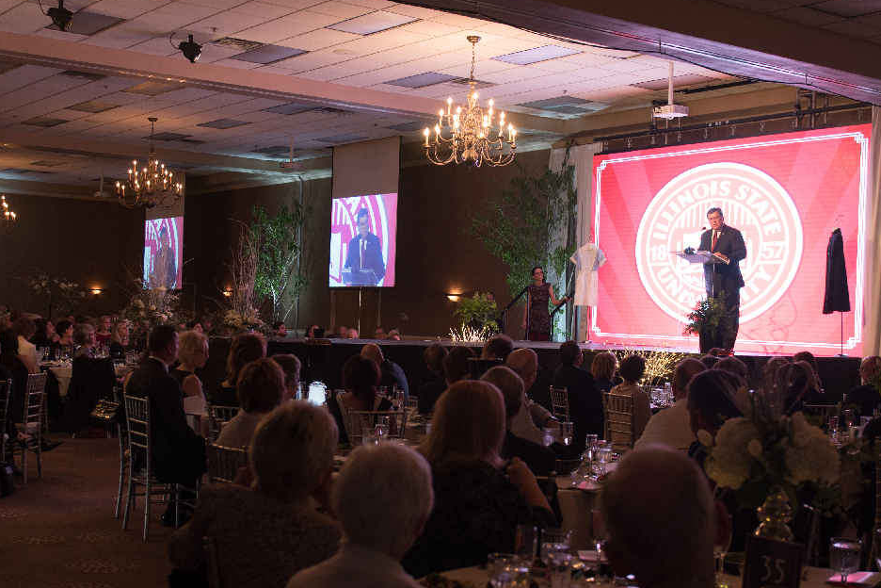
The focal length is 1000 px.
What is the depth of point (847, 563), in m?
2.76
